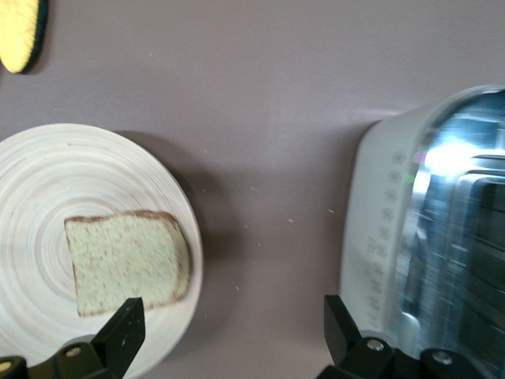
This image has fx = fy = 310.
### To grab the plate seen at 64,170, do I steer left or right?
Left

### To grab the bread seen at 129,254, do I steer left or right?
Left

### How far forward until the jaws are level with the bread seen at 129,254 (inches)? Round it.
7 inches

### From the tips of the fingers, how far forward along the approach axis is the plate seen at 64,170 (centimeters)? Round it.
21 centimeters

